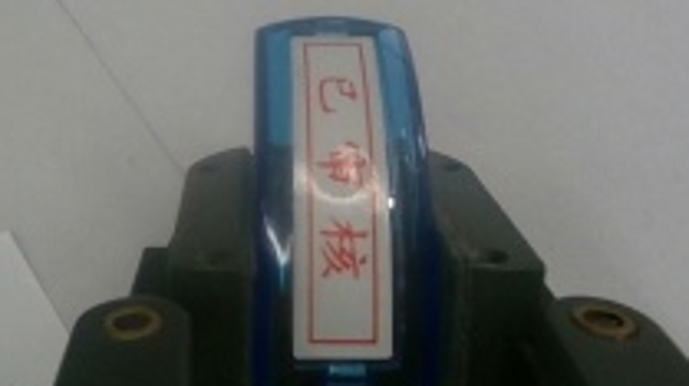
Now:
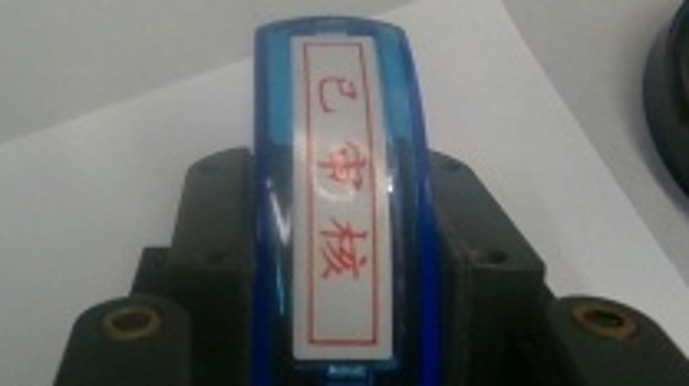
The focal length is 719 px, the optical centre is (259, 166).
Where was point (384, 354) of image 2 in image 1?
moved
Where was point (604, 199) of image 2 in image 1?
out of view
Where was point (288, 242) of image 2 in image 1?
moved
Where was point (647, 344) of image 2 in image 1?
on the gripper
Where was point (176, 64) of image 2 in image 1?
out of view
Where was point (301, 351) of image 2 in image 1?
moved
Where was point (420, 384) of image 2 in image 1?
on the gripper
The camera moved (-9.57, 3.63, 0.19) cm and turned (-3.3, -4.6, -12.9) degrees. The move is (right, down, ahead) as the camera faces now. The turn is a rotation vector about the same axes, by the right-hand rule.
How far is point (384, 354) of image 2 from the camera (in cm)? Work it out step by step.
In image 1: it moved, so can't triangulate
Estimated depth ≈ 8.3 cm
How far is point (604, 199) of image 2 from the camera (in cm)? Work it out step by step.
In image 1: out of view, so can't triangulate
Estimated depth ≈ 14.3 cm
